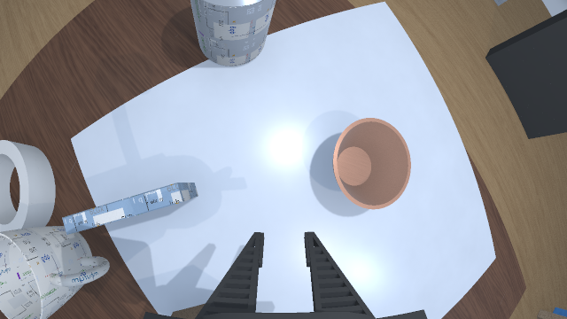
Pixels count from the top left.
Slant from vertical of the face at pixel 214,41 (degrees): 0
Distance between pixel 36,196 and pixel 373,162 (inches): 14.4
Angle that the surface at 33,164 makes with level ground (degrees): 90
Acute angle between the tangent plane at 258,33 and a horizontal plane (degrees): 90
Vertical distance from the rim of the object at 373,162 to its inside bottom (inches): 1.8
